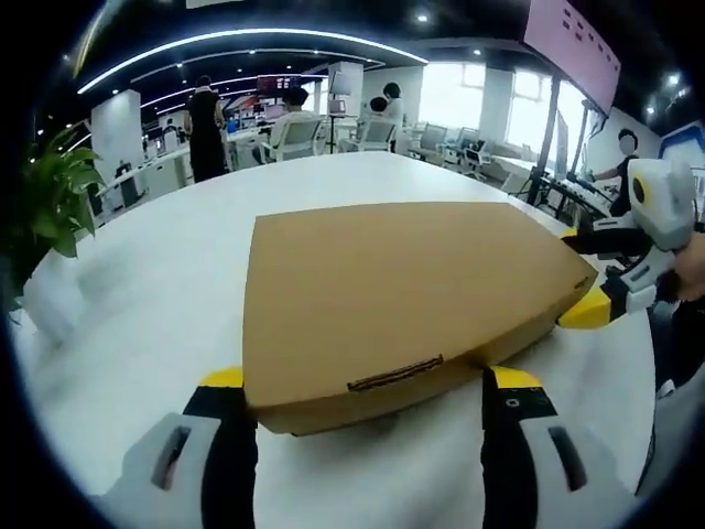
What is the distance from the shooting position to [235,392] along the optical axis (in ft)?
0.253

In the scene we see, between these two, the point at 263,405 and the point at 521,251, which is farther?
the point at 521,251

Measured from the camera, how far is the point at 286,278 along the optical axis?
118mm

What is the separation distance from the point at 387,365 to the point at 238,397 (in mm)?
63

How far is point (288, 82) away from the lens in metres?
2.206

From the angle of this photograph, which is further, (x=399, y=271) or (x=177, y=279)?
(x=177, y=279)

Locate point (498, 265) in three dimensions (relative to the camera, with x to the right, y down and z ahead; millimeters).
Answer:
(88, -3, 136)

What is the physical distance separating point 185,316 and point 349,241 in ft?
0.677

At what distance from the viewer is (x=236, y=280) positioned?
249 mm

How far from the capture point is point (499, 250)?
0.494 ft

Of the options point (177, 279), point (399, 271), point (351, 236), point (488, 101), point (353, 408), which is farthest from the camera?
point (488, 101)

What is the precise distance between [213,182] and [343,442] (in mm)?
764

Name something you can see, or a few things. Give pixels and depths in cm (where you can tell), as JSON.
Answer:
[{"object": "white counter", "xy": [153, 298]}, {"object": "flat brown cardboard shoe box", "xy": [408, 291], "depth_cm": 11.5}]

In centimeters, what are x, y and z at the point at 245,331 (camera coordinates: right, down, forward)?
(-5.4, 2.8, 9.1)

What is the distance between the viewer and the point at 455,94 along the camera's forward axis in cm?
360.4

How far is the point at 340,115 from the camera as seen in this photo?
294.9 centimetres

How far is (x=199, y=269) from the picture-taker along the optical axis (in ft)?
0.850

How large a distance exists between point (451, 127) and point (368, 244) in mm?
4986
